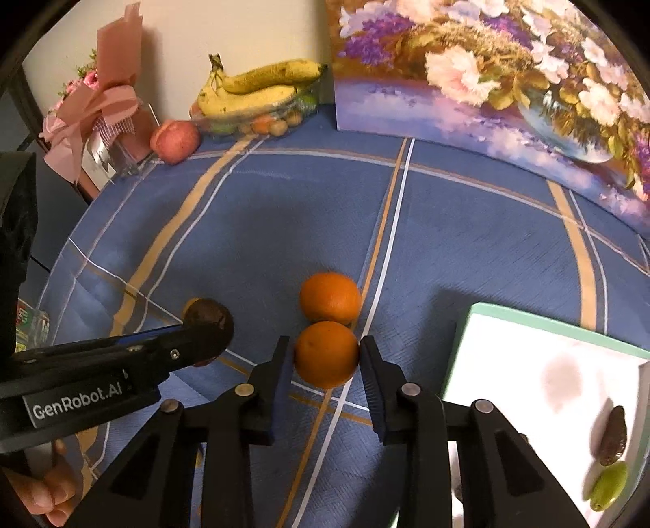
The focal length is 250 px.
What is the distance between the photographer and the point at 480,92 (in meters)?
0.178

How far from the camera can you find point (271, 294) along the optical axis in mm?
186

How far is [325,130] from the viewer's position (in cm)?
29.3

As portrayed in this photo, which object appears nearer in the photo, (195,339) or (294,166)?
(195,339)

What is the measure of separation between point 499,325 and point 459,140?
22.4 cm

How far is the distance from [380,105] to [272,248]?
21.8 centimetres

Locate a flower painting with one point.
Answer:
[508,73]

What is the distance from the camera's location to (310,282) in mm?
152

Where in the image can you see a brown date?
(612,436)

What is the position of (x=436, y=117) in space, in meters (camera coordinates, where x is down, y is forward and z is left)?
(-0.190, 0.227, -0.132)

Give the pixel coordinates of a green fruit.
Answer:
(608,485)

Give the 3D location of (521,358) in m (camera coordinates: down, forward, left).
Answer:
(0.057, 0.130, -0.142)

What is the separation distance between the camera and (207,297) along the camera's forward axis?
0.194 metres

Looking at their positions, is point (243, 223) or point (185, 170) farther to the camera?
point (185, 170)

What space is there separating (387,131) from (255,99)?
0.180m

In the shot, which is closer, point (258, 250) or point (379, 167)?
point (258, 250)

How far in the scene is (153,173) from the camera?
0.338 m

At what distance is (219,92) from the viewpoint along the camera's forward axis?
0.956 ft

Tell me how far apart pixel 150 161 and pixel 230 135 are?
0.650 feet

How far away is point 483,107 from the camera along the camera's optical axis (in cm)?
18.9
